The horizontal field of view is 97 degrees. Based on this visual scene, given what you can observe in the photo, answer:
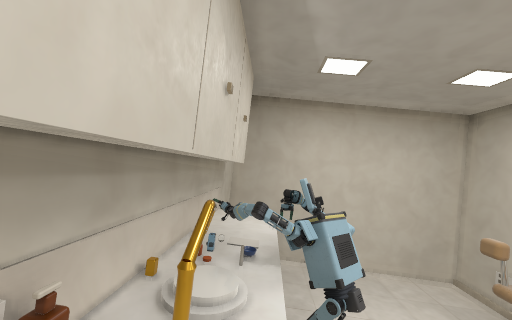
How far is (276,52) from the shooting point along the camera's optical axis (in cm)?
258.8

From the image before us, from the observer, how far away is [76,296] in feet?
2.801

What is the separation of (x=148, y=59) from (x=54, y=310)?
74.8 centimetres

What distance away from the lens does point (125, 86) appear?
56.0 centimetres

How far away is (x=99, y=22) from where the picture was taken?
0.461 m

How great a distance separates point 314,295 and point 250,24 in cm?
326.9

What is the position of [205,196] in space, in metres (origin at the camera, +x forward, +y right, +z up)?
(2.491, -0.549, -0.397)

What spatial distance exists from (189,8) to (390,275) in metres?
4.741

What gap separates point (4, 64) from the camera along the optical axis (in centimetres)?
31.0

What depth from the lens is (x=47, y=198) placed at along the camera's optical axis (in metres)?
0.709

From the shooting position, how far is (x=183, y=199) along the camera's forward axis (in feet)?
6.134

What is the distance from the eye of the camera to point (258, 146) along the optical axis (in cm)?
417.7

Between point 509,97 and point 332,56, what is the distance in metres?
2.632

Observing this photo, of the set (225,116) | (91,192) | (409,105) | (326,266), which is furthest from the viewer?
(409,105)

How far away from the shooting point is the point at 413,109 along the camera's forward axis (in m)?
4.012

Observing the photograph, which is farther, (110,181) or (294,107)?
(294,107)

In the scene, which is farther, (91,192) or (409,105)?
(409,105)

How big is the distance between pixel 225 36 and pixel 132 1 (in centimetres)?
99.2

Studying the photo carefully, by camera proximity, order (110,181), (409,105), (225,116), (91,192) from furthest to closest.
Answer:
1. (409,105)
2. (225,116)
3. (110,181)
4. (91,192)

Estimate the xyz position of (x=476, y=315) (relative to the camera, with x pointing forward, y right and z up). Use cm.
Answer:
(297.0, 285.8, -201.5)

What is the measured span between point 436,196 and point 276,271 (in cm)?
387.1

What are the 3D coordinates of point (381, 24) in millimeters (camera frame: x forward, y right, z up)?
(1929, 1056, 1140)

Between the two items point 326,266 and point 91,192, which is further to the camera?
point 326,266
